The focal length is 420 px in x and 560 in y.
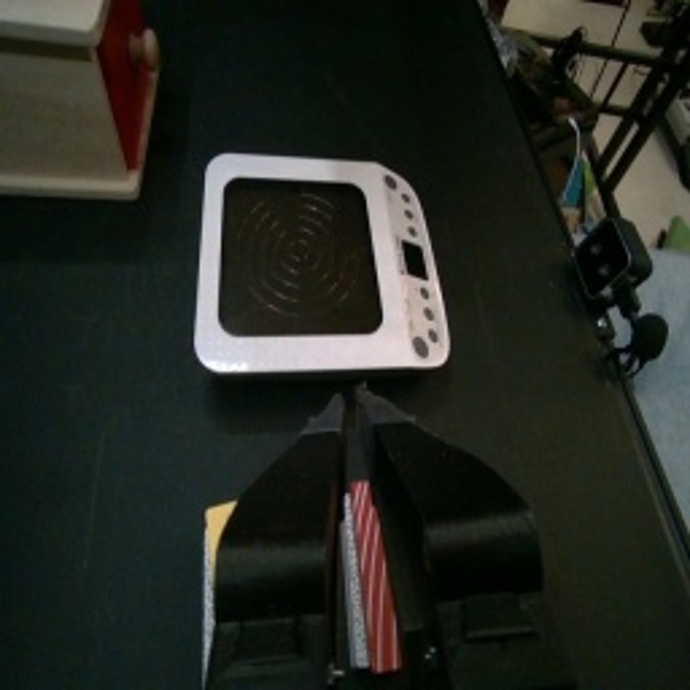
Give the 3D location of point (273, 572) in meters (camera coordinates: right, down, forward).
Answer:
(-0.012, 0.028, 0.070)

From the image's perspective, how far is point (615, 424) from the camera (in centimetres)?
31.6

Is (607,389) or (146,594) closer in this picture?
(146,594)

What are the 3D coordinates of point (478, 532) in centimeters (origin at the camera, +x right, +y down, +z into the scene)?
(2.2, 2.4, 7.2)

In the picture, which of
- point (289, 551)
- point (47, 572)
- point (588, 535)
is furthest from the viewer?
point (588, 535)

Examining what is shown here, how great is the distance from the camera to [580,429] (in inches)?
12.22

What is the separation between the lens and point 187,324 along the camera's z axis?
0.30m

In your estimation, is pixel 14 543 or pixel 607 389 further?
pixel 607 389

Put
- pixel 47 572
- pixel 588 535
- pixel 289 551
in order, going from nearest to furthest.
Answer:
pixel 289 551 → pixel 47 572 → pixel 588 535

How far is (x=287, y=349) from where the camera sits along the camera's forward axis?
272 mm

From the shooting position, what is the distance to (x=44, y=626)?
21.9 cm

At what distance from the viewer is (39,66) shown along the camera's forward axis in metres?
0.26

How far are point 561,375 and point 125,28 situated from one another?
1.234 ft

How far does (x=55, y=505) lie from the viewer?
0.24m

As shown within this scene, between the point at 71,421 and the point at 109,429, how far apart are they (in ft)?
0.08

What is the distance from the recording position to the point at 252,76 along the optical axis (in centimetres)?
41.3

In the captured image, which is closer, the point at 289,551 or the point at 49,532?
the point at 289,551

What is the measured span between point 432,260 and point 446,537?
276mm

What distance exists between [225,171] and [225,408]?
0.14 m

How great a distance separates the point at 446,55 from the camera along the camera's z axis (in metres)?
0.47

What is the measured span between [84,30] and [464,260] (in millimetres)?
290

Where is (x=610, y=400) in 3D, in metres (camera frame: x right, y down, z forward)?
(0.204, 0.030, 0.324)
